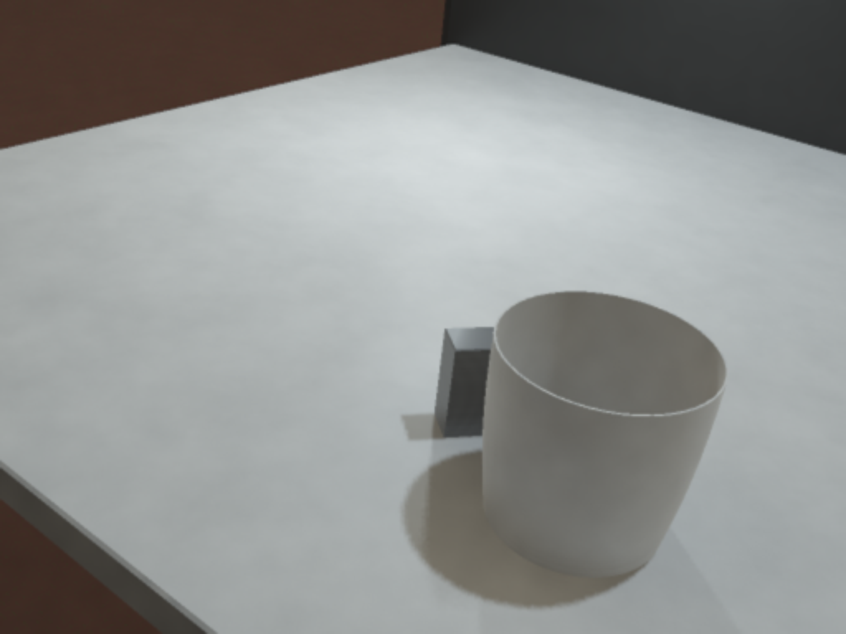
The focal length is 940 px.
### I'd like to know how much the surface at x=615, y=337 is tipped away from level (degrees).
88°

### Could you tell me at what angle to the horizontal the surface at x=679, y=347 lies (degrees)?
89°

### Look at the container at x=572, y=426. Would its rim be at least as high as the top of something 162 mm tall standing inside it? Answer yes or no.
No

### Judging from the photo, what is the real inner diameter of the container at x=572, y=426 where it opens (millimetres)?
114 mm

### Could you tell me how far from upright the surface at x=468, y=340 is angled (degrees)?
89°

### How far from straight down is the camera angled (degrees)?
60°

